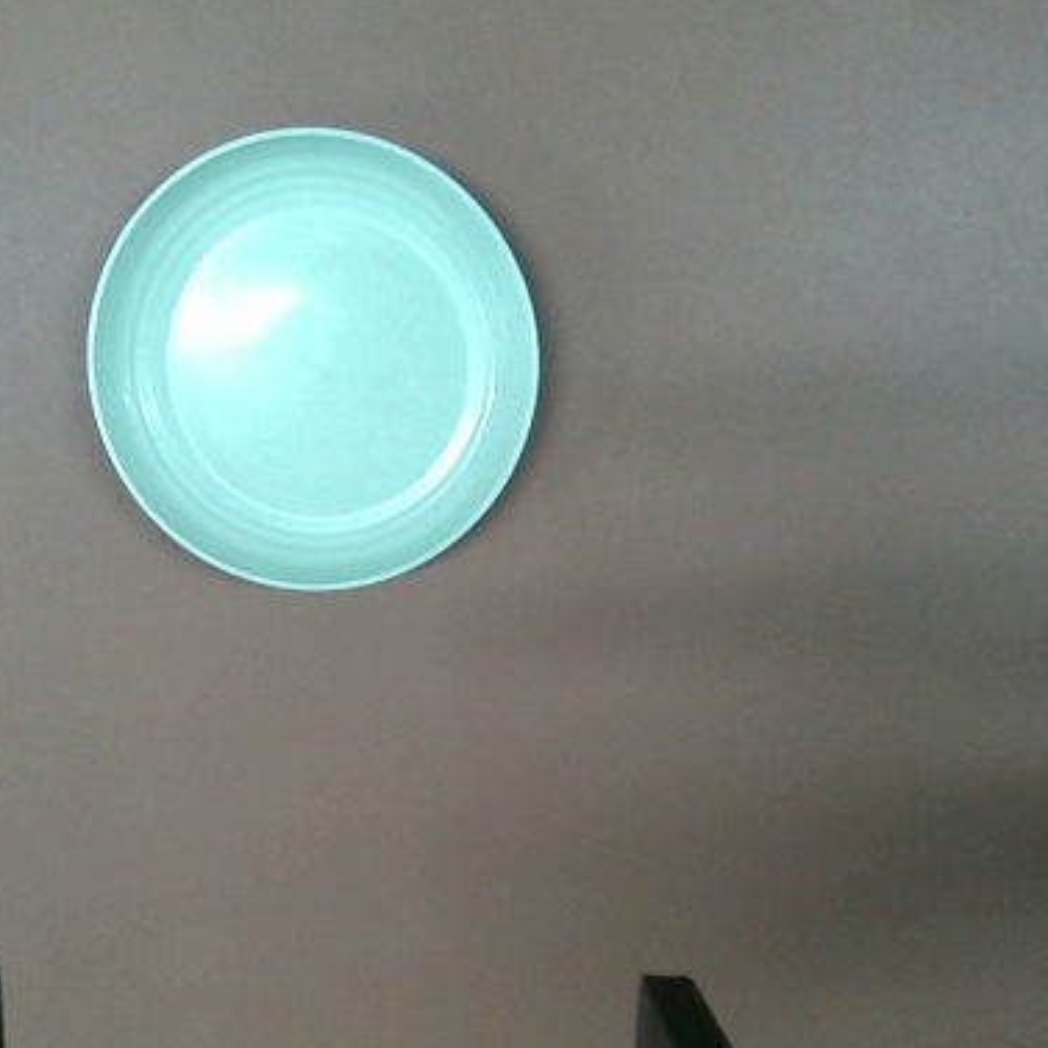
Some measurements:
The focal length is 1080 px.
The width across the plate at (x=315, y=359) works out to 7.8 in.
